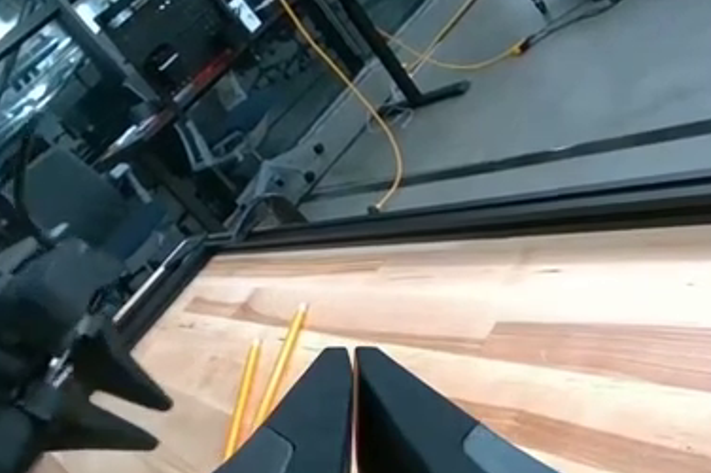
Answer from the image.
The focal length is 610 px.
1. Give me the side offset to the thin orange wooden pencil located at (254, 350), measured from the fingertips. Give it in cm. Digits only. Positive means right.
-4.6
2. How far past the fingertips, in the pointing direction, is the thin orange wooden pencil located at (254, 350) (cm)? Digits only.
36.8
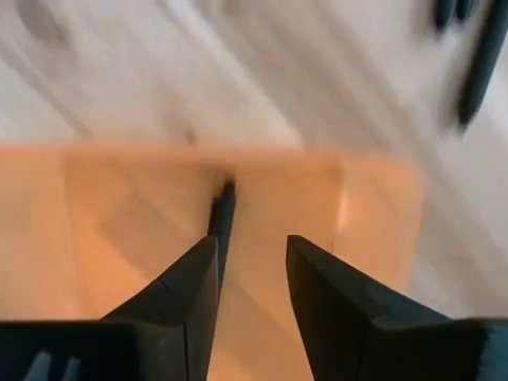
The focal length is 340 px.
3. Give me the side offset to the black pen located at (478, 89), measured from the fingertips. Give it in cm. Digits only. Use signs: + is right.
12.6
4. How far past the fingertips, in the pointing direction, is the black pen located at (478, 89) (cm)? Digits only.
9.3
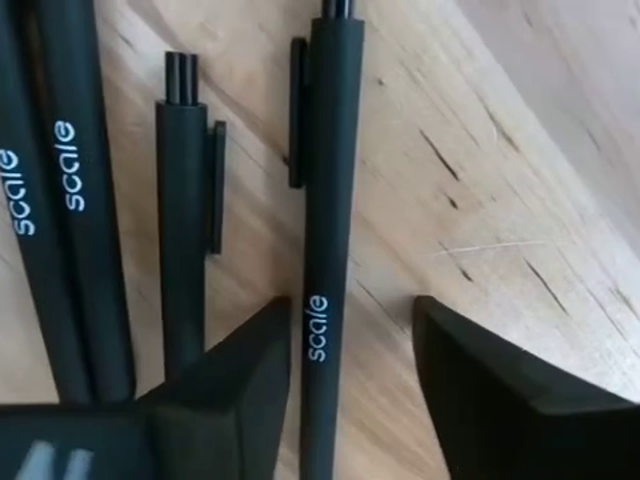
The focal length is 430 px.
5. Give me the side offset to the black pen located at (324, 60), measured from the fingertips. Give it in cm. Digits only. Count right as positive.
-0.9
